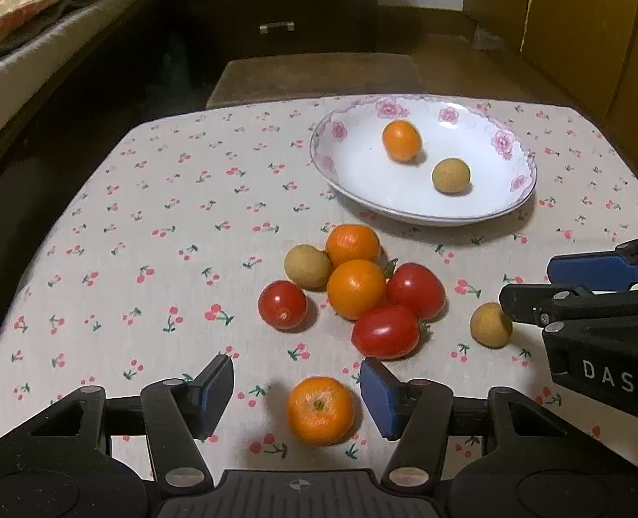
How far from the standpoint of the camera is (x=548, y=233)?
0.861 ft

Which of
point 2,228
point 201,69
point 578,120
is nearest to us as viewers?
point 2,228

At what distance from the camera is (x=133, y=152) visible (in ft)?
1.228

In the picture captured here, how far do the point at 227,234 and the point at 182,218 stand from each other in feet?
0.155

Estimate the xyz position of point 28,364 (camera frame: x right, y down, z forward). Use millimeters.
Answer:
(-201, 71, 199)

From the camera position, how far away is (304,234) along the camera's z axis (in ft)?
0.886

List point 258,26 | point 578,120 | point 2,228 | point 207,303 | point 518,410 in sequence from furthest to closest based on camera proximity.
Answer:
point 258,26, point 578,120, point 2,228, point 207,303, point 518,410

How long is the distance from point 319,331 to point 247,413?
6.4 centimetres

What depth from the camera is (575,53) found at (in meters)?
0.690

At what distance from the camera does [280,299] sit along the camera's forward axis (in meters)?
0.209

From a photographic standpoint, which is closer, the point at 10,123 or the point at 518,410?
the point at 518,410

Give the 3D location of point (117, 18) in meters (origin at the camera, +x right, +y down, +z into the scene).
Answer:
(-0.370, -0.461, 0.534)

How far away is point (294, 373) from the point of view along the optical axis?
20.4 centimetres

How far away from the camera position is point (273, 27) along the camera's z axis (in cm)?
89.2

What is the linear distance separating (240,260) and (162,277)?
0.186 ft

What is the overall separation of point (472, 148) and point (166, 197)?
28.0 centimetres

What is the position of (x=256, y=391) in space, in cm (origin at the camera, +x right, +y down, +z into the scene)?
(-3.4, 7.2, 19.6)

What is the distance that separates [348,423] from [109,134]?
1.820 feet

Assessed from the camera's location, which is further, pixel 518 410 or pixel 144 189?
pixel 144 189

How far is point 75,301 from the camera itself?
0.235 meters

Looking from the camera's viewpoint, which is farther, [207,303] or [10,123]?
[10,123]

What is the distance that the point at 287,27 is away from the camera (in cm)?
89.4

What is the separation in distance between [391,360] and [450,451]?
0.062 meters
